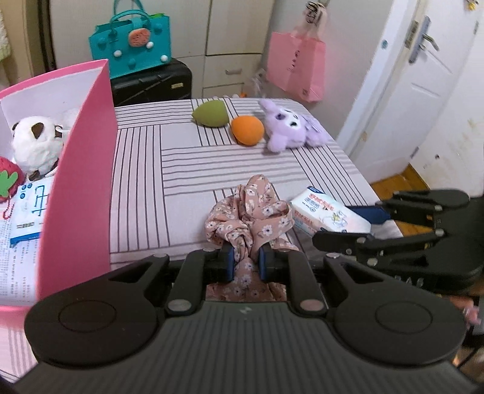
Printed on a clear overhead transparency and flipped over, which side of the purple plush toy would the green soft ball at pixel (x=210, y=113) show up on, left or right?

right

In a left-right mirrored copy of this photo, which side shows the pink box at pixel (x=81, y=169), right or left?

right

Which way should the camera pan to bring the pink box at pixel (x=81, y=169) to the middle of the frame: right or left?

left

